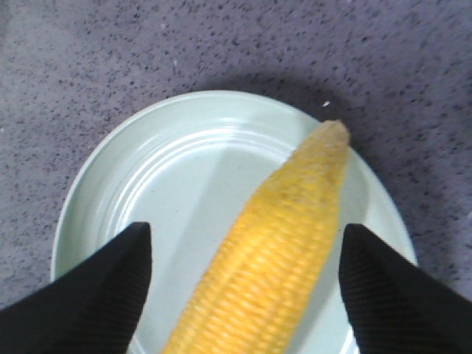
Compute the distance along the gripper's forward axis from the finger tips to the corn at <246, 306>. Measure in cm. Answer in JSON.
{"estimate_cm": 1.9}
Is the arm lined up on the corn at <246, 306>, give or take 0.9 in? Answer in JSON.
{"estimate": false}
